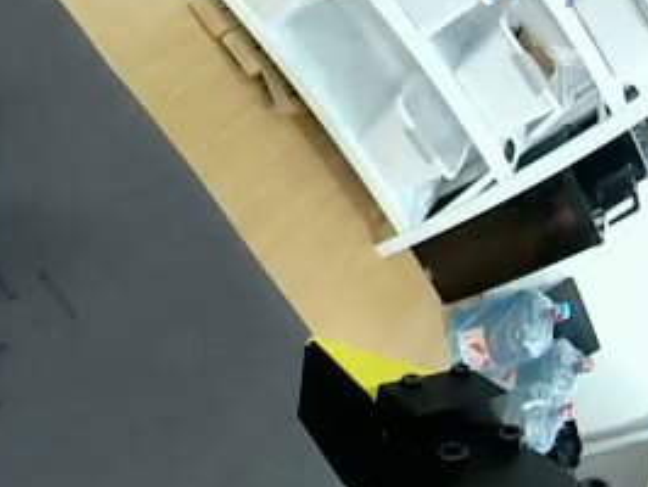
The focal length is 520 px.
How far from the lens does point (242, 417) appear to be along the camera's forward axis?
0.447 m

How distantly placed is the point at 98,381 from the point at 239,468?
0.504ft

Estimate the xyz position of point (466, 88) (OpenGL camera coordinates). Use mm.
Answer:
(420, 401, -1367)

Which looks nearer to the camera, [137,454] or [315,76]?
[137,454]

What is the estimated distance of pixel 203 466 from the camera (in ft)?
1.340

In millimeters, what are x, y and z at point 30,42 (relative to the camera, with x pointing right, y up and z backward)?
(-270, 191, -402)

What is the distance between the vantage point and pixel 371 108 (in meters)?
1.726

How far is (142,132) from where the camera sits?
0.460 meters

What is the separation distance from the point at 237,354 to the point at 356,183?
1.381 metres

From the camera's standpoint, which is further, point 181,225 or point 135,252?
point 181,225

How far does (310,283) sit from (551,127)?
954 millimetres

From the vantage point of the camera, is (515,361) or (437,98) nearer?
(437,98)

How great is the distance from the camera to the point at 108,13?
1329mm

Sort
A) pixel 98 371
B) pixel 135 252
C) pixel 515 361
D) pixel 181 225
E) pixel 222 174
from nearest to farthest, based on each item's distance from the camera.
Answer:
pixel 98 371
pixel 135 252
pixel 181 225
pixel 222 174
pixel 515 361

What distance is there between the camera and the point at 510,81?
4.202 feet

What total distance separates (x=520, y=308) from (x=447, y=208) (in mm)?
460

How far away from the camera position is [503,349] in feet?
5.663

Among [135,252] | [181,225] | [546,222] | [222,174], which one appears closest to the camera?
[135,252]

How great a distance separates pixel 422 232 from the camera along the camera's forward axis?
1.657m

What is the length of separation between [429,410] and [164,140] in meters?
0.444

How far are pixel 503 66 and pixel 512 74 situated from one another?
33 millimetres

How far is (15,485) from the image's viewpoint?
299 mm

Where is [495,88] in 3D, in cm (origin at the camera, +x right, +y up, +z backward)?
(49.4, 38.7, -132.0)
